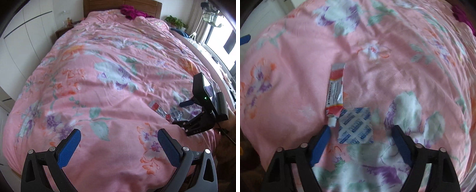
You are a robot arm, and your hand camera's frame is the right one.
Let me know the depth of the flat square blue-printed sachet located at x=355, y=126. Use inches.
4.2 inches
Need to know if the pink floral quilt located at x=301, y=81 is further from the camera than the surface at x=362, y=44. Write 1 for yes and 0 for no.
0
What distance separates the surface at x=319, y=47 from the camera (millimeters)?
135 millimeters
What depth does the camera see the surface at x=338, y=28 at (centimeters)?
14.5 centimeters
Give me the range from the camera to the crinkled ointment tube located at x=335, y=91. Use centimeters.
11.9 centimeters
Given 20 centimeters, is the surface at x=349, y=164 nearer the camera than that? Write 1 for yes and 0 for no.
1
